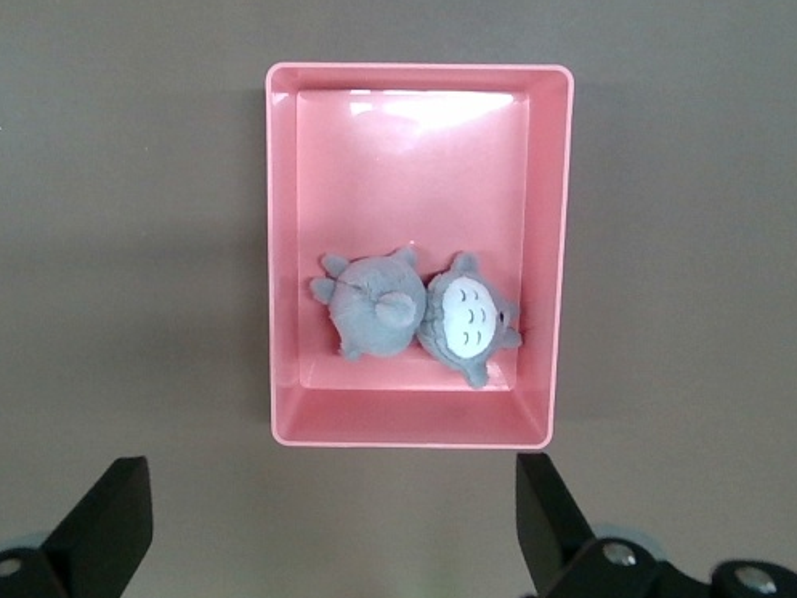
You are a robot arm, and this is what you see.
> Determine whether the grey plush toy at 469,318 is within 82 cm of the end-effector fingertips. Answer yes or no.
yes
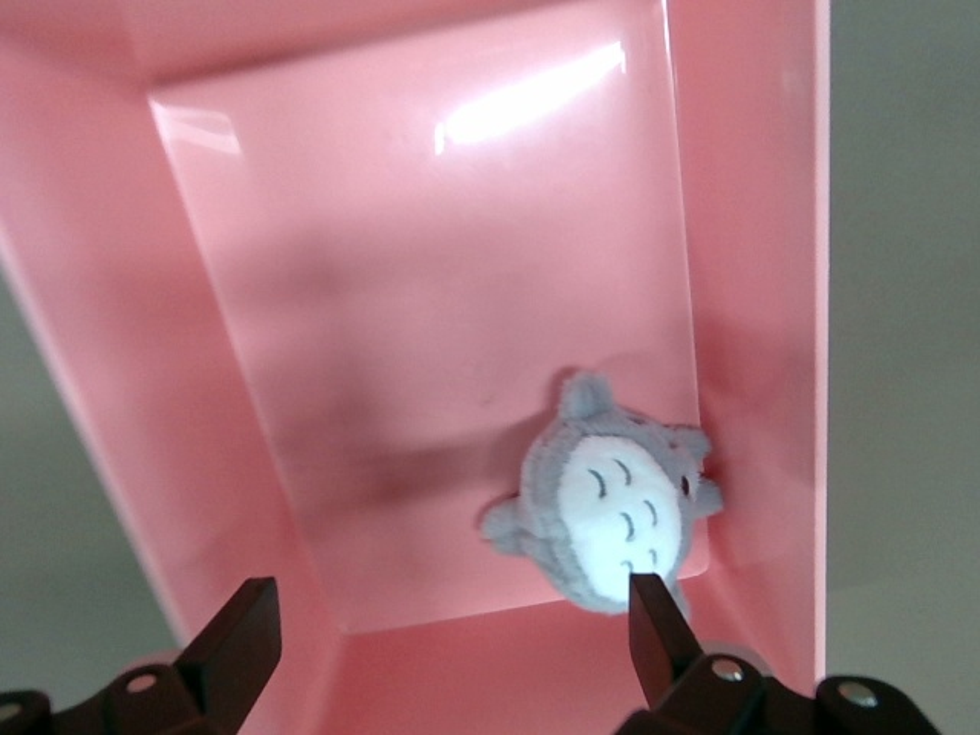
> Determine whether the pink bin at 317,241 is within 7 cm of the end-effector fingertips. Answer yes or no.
no
